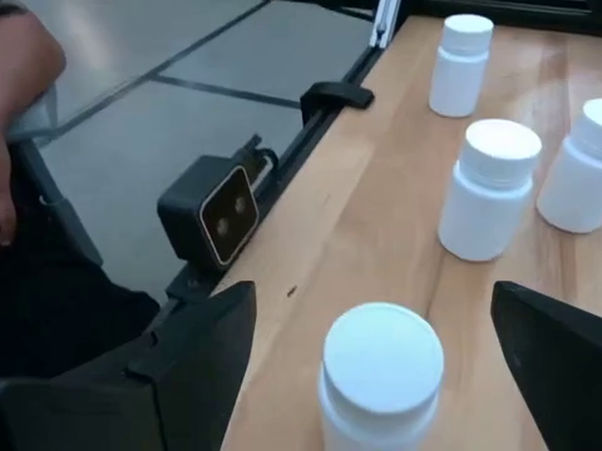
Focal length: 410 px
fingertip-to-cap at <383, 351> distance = 1.9 cm
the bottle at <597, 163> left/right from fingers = right: 12.8 cm
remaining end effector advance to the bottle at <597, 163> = 11.3 cm
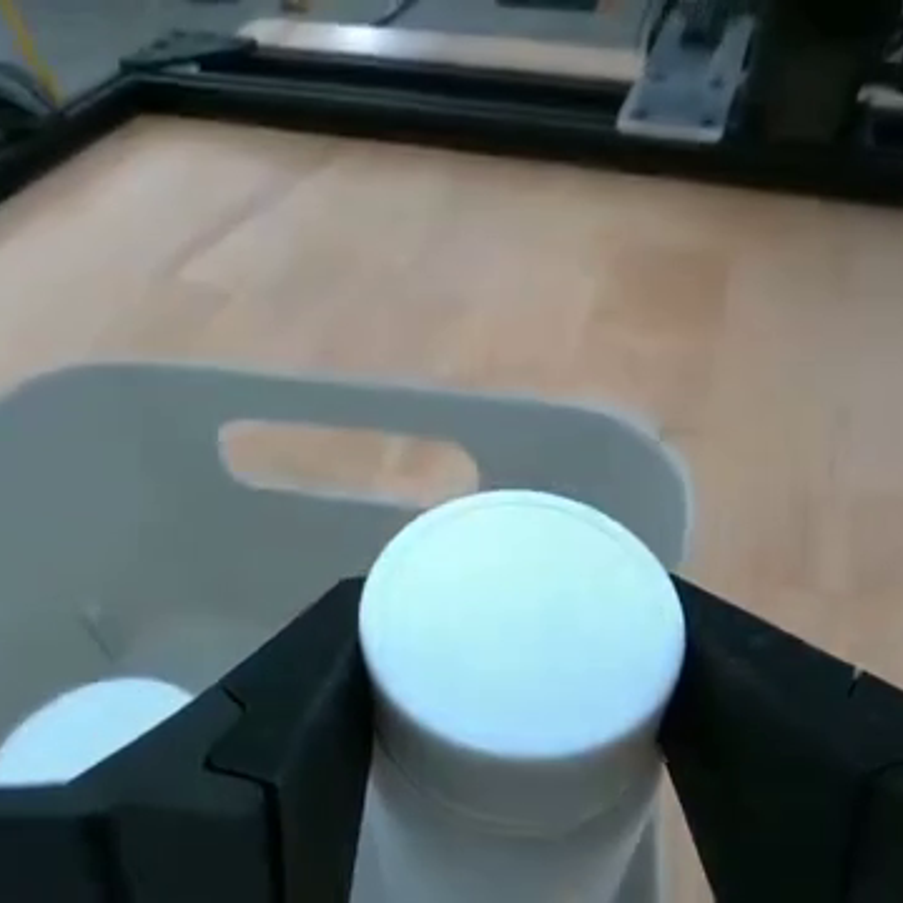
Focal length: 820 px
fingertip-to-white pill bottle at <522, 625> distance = 2.6 cm
